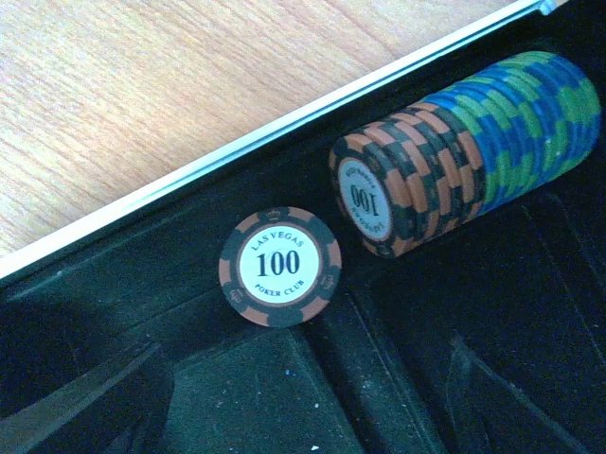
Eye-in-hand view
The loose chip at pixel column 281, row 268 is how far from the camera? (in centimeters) roughly 11.9 cm
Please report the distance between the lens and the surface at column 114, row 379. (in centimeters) roughly 6.6 cm
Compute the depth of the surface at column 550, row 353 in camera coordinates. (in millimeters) roughly 130 mm
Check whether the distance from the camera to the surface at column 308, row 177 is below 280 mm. yep
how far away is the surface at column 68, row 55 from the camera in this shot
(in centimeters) roughly 13.7 cm
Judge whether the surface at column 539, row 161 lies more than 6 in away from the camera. nope
